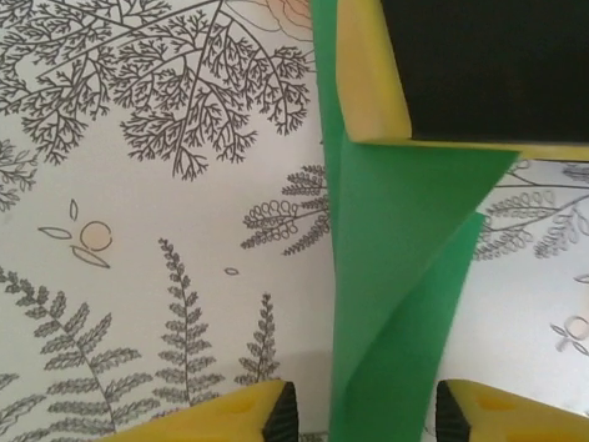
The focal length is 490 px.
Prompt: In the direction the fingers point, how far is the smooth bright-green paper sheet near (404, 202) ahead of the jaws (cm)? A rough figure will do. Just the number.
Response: 2

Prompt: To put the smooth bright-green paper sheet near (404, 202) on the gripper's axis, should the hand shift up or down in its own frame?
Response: up

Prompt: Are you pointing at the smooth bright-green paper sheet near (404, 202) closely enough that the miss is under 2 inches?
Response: Yep

